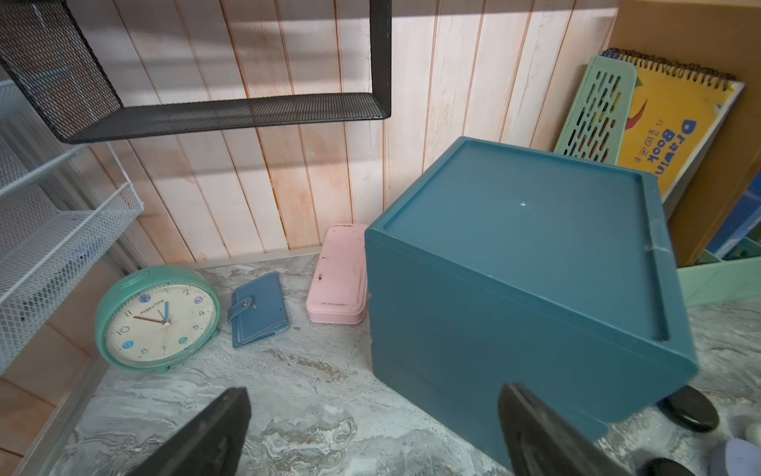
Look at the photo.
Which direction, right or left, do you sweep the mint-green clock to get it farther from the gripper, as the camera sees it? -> left
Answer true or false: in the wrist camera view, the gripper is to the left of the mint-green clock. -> false
